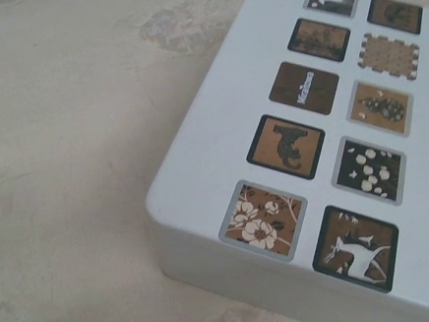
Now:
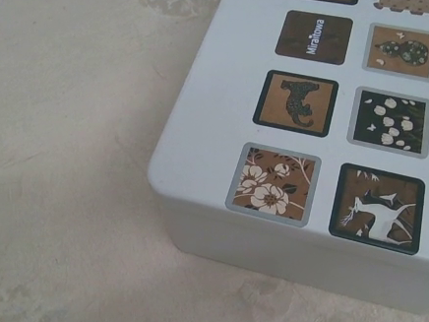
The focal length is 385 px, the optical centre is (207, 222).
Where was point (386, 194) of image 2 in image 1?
[364, 236]
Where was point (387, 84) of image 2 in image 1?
[367, 136]
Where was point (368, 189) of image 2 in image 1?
[349, 230]
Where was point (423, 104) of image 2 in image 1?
[399, 157]
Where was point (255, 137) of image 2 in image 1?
[248, 175]
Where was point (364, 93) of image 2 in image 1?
[347, 142]
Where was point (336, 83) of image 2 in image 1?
[322, 131]
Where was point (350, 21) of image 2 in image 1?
[337, 76]
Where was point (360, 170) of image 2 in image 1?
[342, 213]
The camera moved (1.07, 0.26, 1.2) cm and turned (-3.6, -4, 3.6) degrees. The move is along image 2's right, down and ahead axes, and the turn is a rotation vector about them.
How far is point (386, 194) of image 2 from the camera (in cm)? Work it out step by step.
Match in image 1: (364, 236)
Lens distortion: small
With the camera's turn undone = (364, 236) rotated by (3.6, 4, -3.6) degrees = (396, 201)
Disparity in x = 396 - 386 = 10 px
Pixels from centre = 396 - 207 = 189 px
Depth = (focal length * move right - pixels from centre * move ahead) / disparity = (385 * 1.07 - 189 * 1.2) / 10 = (411.95 - 226.8) / 10 = 185.15 / 10 = 18.5 cm
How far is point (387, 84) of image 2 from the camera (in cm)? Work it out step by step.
Match in image 1: (367, 136)
Lens distortion: small
With the camera's turn undone = (367, 136) rotated by (3.6, 4, -3.6) degrees = (396, 96)
Disparity in y = 96 - 84 = 12 px
Pixels from centre = 96 - 222 = -126 px
Depth = (focal length * move down - pixels from centre * move ahead) / disparity = (385 * 0.26 - (-126) * 1.2) / 12 = (100.1 - (-151.2)) / 12 = 251.3 / 12 = 20.9 cm
